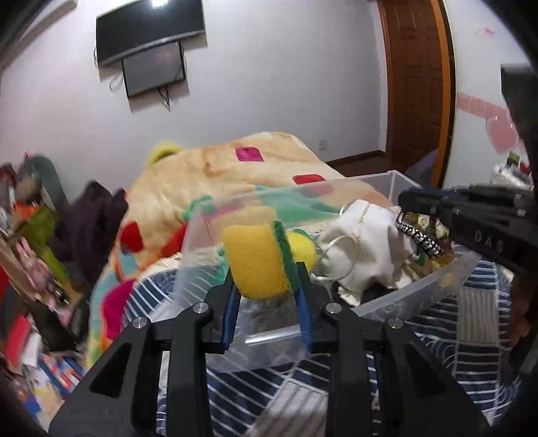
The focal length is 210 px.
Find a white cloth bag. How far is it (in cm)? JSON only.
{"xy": [367, 249], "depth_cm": 13.6}
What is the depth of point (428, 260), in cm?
14.1
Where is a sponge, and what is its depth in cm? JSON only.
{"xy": [256, 259], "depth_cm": 10.1}
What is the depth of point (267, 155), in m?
0.676
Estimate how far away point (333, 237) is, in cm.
15.9
